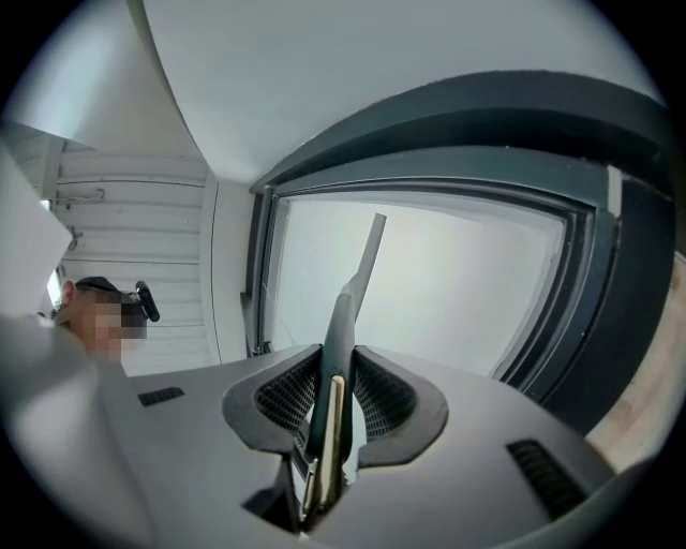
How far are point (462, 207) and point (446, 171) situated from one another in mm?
70

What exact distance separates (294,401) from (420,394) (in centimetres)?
6.4

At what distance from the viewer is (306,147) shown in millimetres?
270

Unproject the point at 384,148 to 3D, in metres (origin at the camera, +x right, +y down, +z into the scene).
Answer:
(0.048, -0.135, 0.158)

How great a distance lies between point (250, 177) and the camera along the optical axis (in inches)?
27.77

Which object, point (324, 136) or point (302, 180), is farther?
point (302, 180)

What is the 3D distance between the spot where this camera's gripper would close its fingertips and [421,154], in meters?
0.18

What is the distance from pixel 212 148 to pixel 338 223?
0.42m

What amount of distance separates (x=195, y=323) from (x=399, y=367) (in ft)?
6.68

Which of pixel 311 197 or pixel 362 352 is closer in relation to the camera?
pixel 362 352

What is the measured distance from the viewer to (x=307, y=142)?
0.876 feet

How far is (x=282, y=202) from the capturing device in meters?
0.61

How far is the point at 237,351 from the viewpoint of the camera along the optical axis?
1486 millimetres

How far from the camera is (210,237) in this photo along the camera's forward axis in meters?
1.06

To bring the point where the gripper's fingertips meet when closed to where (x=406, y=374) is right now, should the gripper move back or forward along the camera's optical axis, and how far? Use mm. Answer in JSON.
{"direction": "back", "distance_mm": 43}

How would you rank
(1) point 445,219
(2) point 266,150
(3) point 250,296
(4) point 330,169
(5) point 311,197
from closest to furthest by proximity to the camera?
(1) point 445,219 → (4) point 330,169 → (2) point 266,150 → (5) point 311,197 → (3) point 250,296

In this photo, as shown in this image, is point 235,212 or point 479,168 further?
point 235,212

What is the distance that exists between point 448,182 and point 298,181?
1.122 feet

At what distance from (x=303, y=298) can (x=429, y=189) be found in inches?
18.68

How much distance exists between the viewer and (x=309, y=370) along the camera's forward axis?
0.09m

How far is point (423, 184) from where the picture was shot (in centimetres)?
15.2

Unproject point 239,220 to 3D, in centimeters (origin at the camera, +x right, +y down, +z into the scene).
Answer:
(-79.6, -36.5, 111.7)

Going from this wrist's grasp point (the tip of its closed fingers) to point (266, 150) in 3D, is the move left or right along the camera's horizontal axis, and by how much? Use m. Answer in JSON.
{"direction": "left", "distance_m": 0.182}

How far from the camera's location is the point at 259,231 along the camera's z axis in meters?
0.61

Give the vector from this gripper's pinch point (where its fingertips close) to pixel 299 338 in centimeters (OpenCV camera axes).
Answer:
(-14.8, 20.7, 45.0)

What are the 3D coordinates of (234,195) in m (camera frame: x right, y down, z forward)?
(-0.808, -0.538, 1.032)

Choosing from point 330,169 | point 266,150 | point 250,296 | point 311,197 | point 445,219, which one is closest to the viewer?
point 445,219
